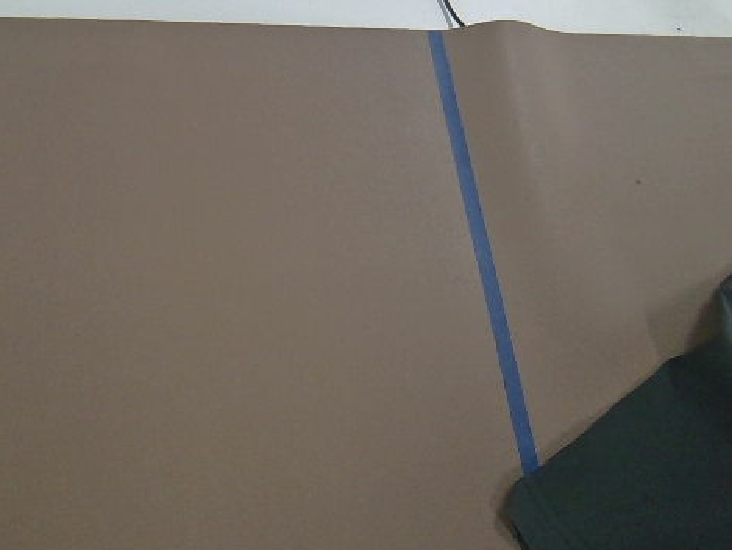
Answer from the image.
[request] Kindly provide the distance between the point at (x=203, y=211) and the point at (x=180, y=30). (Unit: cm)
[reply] Approx. 12.0 cm.
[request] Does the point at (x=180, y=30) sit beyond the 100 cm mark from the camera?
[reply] Nope.
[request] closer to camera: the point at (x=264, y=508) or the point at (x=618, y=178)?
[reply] The point at (x=264, y=508).
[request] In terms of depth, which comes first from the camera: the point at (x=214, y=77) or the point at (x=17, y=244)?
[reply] The point at (x=17, y=244).
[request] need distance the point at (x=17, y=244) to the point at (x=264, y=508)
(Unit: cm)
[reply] Approx. 18.2 cm.
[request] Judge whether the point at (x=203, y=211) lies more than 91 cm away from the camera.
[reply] Nope.
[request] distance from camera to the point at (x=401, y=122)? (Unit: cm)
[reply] Approx. 44.7 cm.
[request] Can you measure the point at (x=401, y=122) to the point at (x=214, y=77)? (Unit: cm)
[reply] Approx. 11.7 cm.
